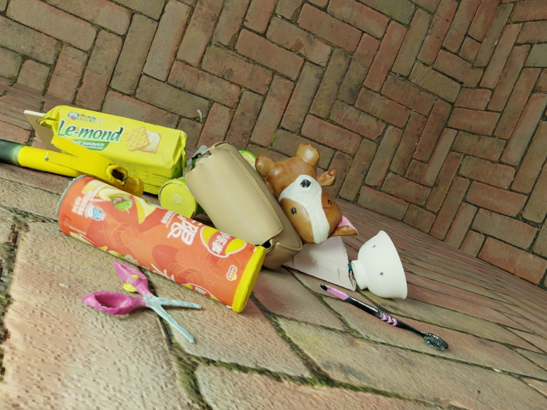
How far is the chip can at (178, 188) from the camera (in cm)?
90.0
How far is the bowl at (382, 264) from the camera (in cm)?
87.3
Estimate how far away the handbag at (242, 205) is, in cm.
76.3
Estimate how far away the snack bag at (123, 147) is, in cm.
88.3
